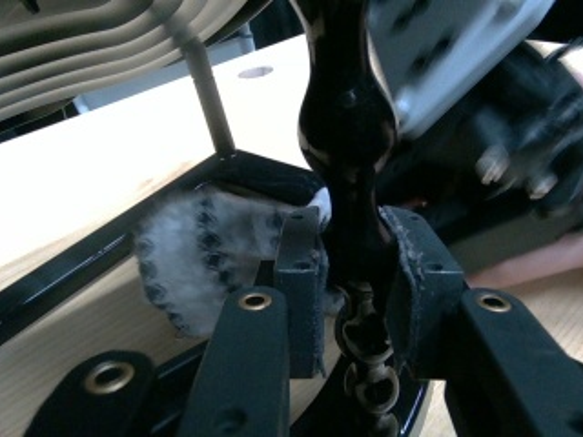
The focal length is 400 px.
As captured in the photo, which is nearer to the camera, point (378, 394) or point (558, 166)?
point (378, 394)

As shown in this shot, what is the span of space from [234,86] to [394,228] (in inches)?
17.72

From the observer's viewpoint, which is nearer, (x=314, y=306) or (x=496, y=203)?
(x=314, y=306)

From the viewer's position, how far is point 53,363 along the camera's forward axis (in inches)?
8.36

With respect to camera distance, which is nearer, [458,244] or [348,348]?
[348,348]

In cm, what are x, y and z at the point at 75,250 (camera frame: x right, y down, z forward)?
(-14.3, 2.1, 27.0)

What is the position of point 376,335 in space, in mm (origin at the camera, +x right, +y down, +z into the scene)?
(20, 28, 92)

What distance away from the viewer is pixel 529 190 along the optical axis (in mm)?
123

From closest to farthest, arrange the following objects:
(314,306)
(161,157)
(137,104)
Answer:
(314,306) < (161,157) < (137,104)

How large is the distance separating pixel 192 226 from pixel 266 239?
0.03 m

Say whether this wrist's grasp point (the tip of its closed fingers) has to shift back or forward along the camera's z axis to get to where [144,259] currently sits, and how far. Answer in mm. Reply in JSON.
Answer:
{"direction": "forward", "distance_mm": 62}

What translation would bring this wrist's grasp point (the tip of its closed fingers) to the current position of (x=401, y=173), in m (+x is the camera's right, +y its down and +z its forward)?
(0.029, -0.026, 0.048)

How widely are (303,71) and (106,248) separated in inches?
13.44

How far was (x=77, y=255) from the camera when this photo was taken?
0.27m

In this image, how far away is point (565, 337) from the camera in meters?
0.17

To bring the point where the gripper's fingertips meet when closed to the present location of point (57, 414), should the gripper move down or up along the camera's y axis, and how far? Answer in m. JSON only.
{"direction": "down", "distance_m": 0.018}

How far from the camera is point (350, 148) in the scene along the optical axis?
7.5 cm

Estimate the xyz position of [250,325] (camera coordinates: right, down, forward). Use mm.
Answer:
(-7, 18, 66)

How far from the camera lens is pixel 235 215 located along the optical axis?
17.8cm

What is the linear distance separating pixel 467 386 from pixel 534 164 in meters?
0.09

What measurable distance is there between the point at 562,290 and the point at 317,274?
17.6cm

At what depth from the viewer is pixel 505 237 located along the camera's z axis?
13.2cm

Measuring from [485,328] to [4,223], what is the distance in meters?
0.38

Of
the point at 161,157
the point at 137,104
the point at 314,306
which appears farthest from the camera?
the point at 137,104

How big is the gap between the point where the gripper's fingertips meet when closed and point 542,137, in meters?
0.07

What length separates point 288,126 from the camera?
385mm

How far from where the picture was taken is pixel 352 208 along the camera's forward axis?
0.09 metres
